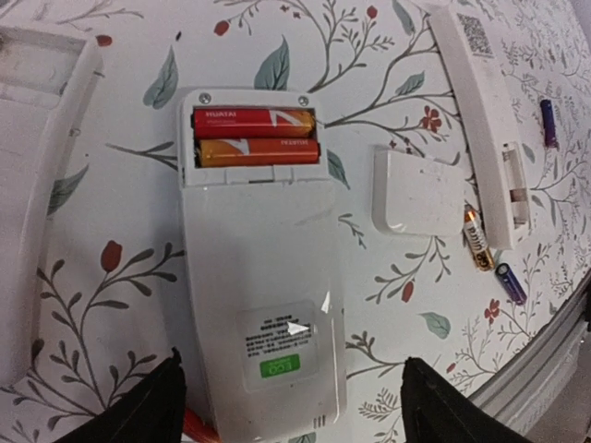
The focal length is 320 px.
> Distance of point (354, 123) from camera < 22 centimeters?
Yep
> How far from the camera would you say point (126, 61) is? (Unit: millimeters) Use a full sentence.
Point (126, 61) sits 100 millimeters from the camera.
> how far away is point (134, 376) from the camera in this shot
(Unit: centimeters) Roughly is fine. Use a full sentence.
Point (134, 376) appears at a camera distance of 10 centimeters.
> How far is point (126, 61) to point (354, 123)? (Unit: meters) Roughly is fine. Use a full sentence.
A straight line from point (126, 61) to point (354, 123) would be 0.10 meters long.
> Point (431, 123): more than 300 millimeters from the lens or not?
Nope
